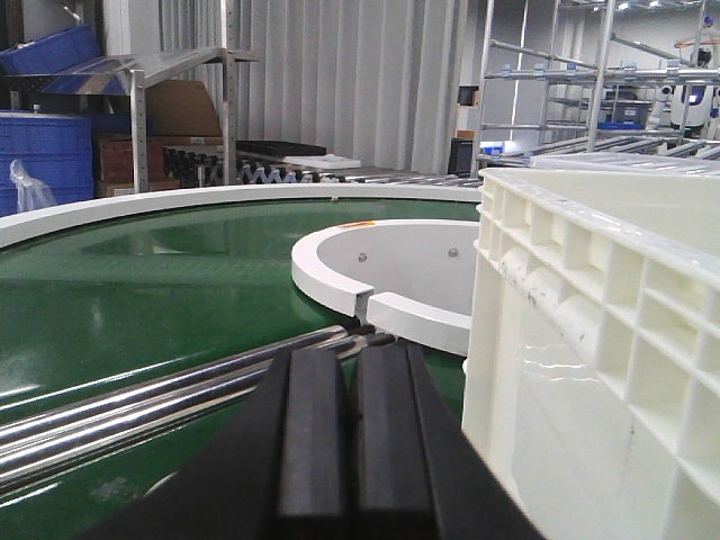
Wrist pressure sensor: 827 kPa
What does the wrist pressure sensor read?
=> The wrist pressure sensor reads 827 kPa.
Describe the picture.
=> A dark gripper points over a green surface with shiny metal rods, a white curved rim and a large white ribbed plastic container, with shelves and blue bins in the background.
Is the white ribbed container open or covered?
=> The white ribbed container is open at the top.
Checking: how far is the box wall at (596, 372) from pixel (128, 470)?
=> 0.342 metres
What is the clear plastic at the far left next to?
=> The clear plastic is next to the blue bins.
